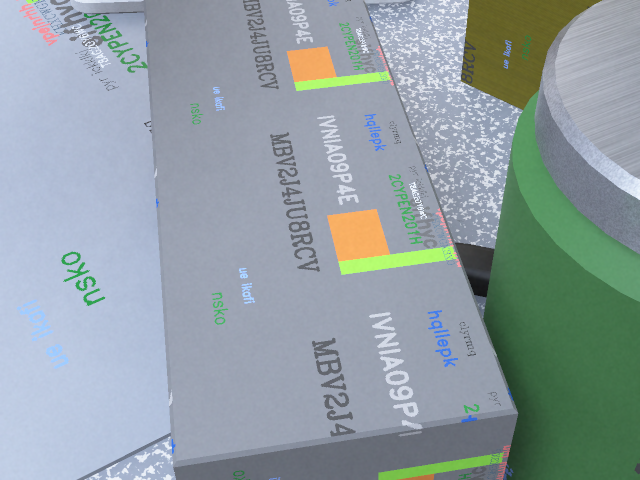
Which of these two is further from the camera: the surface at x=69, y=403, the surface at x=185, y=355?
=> surface at x=69, y=403
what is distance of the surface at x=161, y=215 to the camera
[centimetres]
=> 21.9
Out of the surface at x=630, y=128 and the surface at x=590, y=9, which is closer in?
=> surface at x=630, y=128
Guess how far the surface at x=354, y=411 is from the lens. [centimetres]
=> 18.0
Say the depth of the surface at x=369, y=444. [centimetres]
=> 17.9
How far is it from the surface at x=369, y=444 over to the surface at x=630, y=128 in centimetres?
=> 7.6
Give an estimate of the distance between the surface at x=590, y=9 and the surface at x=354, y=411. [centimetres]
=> 9.4
